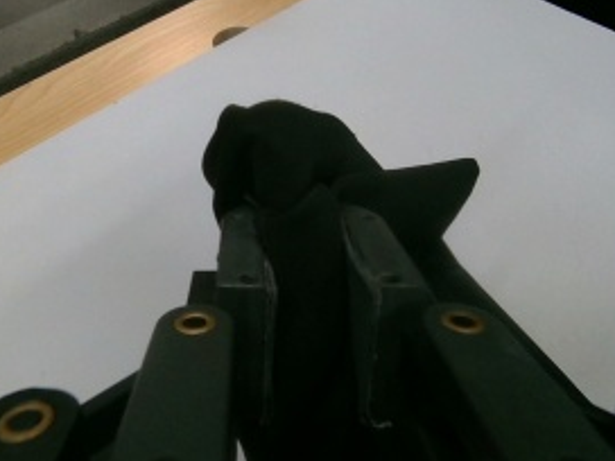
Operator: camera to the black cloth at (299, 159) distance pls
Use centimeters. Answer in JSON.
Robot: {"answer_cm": 10.6}
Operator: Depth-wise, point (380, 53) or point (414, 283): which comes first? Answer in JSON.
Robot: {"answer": "point (414, 283)"}
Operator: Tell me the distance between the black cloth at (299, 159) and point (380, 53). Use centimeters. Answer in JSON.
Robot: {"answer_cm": 37.1}
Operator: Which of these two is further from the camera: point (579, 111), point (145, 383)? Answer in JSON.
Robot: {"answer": "point (579, 111)"}
